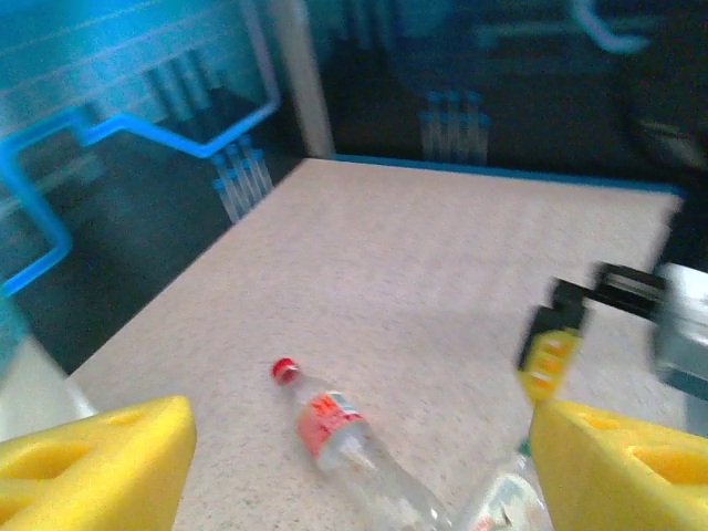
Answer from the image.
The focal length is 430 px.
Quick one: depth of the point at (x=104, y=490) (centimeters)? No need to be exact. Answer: Around 6cm.
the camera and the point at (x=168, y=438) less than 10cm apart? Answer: yes
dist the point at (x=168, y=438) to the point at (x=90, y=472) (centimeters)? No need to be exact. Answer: That's roughly 2cm.
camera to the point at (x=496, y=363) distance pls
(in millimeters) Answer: It's about 489mm away.
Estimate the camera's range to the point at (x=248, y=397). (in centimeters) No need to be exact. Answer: That's 51cm.
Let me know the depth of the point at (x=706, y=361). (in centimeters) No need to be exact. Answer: Approximately 15cm.
